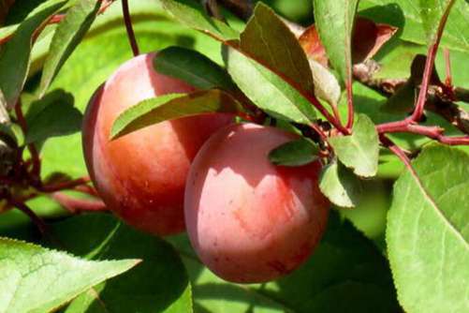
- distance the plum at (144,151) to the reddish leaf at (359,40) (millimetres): 70
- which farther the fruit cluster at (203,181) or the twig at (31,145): twig
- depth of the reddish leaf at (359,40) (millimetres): 432
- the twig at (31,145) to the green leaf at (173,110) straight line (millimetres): 119
